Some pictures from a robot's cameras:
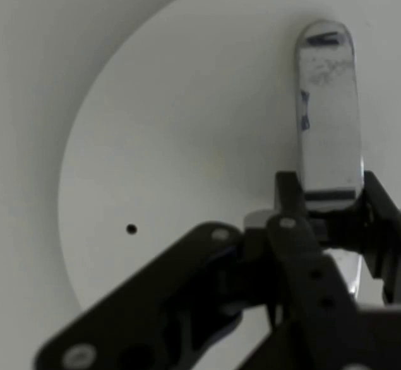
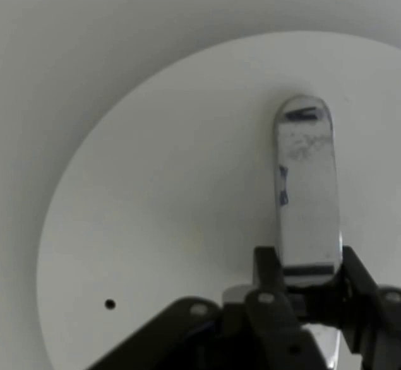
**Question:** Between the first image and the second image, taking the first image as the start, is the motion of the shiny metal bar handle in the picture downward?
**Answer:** yes

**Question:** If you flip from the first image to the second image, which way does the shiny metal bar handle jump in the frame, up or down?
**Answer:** down

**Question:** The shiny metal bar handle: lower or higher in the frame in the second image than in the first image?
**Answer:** lower

